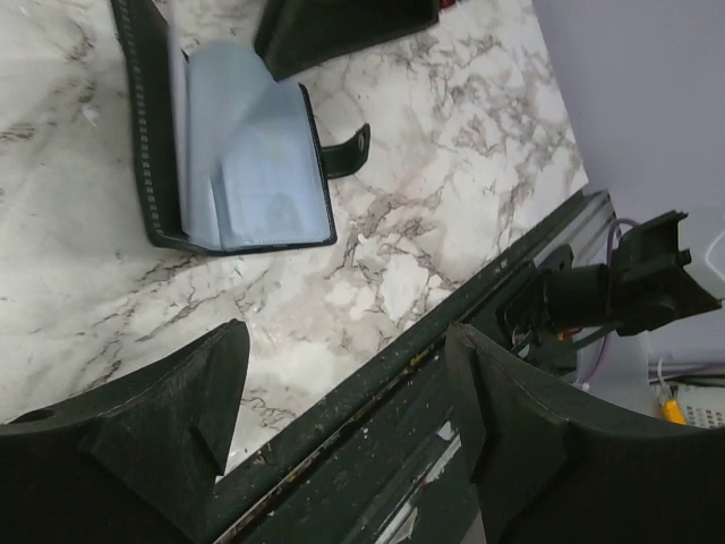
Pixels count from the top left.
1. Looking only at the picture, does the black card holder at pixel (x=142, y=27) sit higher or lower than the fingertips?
higher
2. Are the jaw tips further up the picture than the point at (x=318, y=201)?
no
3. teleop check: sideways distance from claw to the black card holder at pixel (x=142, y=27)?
0.071 m to the left
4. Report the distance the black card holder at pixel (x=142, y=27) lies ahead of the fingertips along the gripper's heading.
~0.083 m
